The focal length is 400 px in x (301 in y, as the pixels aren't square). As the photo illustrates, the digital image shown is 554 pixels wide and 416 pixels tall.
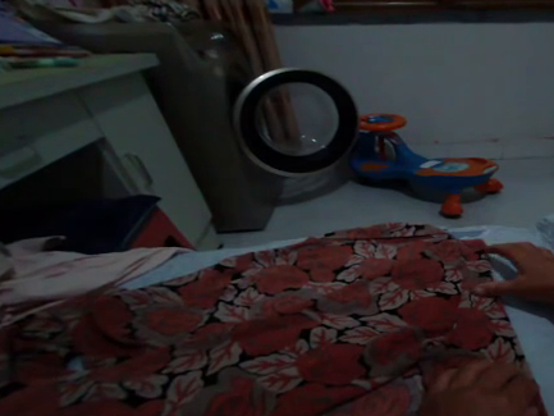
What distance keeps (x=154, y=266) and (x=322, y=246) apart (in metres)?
0.226

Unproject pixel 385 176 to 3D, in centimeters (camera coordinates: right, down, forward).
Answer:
(50.7, -20.5, 186.4)

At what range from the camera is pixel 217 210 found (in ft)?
5.079

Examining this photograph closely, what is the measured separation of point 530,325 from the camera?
342 mm

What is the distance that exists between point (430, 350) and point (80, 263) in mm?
477

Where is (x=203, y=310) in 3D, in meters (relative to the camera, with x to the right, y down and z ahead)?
(-0.075, 0.152, 0.479)

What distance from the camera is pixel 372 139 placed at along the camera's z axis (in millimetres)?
1944

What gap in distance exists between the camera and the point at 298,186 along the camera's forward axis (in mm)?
2037

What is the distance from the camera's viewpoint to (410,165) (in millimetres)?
1688

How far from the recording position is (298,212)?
1.874 metres

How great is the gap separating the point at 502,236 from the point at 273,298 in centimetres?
33.5

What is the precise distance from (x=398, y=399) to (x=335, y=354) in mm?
79

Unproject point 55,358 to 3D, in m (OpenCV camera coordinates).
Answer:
(-0.194, 0.189, 0.446)

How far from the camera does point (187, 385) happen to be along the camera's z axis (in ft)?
1.255

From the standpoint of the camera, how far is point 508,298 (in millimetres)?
380

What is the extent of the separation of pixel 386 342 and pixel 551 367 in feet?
0.515

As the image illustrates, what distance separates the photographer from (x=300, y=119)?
1.781 m
